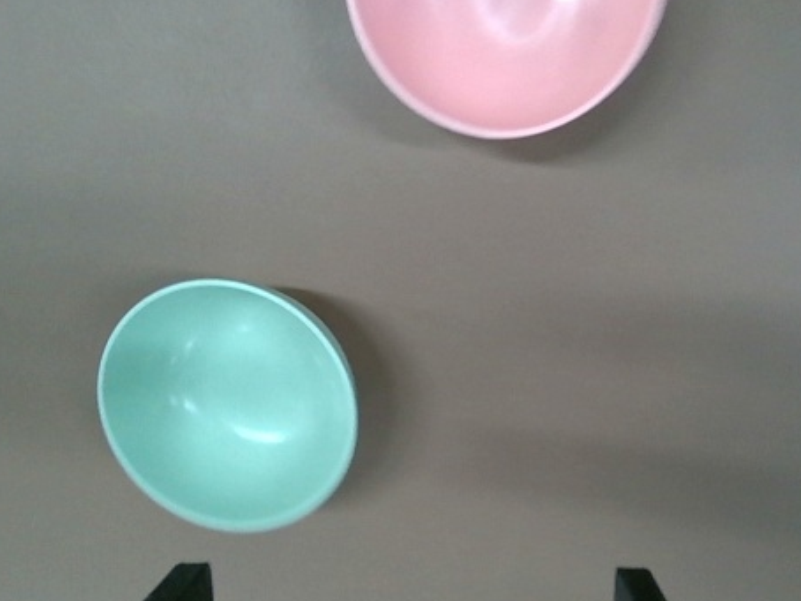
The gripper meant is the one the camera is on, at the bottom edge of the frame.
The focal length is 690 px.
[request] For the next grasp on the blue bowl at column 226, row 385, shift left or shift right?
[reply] Looks like left.
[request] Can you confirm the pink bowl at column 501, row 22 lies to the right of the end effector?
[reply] Yep
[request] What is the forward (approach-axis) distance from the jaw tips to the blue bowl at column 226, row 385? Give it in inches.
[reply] About 9 in, forward only.
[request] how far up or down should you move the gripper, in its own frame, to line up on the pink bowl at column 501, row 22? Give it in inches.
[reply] Move 8 in up.
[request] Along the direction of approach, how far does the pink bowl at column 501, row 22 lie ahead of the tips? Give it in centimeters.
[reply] 19 cm from the fingertips.
